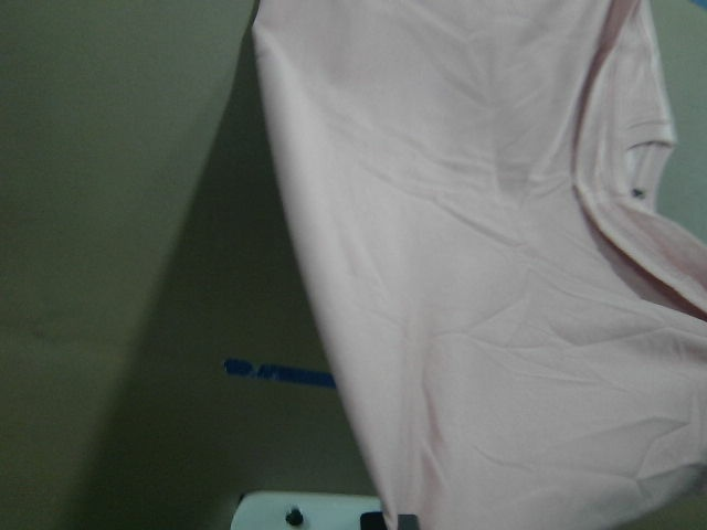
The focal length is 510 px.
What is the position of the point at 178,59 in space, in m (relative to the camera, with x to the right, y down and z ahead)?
(-0.116, -0.138, 0.339)

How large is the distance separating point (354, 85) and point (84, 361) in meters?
0.254

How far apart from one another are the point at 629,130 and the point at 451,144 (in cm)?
18.7

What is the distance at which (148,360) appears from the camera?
33.4cm

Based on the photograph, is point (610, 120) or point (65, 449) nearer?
point (65, 449)

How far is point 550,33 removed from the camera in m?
0.424

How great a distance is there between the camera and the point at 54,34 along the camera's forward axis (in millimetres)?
315

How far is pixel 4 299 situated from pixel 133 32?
0.185 metres

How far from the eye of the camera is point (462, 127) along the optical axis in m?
0.390

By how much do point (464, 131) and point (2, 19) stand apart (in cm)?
31.1

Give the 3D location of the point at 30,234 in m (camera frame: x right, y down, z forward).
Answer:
(-0.197, -0.020, 0.312)

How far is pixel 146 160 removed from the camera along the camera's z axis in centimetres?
33.4

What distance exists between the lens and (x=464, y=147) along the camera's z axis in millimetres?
390

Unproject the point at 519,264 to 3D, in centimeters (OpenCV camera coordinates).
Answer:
(12.6, -0.3, 39.0)

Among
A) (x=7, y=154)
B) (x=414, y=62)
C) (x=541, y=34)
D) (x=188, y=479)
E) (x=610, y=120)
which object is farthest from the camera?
(x=610, y=120)

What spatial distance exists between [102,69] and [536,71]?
1.060 feet

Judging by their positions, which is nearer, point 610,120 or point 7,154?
point 7,154

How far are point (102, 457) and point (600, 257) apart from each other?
1.318 ft

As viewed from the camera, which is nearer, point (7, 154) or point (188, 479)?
point (7, 154)

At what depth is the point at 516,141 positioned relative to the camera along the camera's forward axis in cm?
41.0

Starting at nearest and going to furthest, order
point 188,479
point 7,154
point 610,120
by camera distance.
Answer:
1. point 7,154
2. point 188,479
3. point 610,120

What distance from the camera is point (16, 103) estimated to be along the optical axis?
1.015 ft

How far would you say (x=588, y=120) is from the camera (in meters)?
0.438
